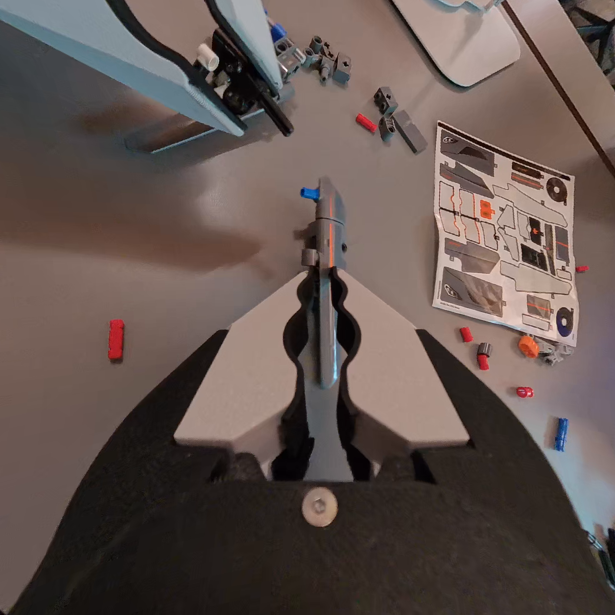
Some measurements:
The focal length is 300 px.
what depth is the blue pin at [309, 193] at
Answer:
approx. 14.9 cm
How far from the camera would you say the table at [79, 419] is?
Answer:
approx. 11.7 cm
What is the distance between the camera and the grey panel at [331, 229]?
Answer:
approx. 15.1 cm
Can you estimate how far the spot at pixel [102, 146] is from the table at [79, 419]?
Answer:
approx. 11.8 cm
